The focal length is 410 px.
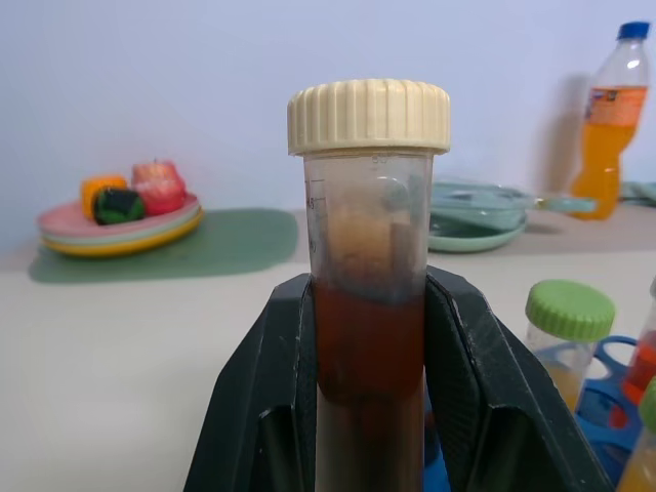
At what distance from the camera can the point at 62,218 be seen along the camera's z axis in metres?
0.508

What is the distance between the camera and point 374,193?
77 mm

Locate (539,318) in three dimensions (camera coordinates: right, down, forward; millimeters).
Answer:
(90, 30, 171)

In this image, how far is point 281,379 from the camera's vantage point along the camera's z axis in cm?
6.2

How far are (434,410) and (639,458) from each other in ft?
0.367

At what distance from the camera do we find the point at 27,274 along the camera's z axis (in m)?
0.457

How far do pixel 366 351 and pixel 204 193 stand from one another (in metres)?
0.559

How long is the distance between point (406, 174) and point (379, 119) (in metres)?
0.012

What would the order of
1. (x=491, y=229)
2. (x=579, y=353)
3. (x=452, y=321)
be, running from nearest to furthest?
(x=452, y=321) < (x=579, y=353) < (x=491, y=229)

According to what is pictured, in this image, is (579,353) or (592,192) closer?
(579,353)

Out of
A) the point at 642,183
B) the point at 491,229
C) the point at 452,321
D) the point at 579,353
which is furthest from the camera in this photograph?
the point at 642,183

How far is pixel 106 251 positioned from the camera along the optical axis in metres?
0.455

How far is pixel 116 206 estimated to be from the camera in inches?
18.91

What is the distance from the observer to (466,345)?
0.215 ft

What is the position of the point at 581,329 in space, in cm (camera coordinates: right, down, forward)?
(10.3, 3.4, 16.4)

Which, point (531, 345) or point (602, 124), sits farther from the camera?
point (602, 124)

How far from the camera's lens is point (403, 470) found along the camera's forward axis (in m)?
0.090

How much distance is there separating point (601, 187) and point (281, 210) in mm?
445

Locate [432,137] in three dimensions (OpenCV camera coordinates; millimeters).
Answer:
(19, -21, 76)

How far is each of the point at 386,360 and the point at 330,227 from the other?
0.030 metres

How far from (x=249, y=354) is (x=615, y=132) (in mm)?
609

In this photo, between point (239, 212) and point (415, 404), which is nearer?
point (415, 404)

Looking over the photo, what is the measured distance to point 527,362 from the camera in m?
0.063
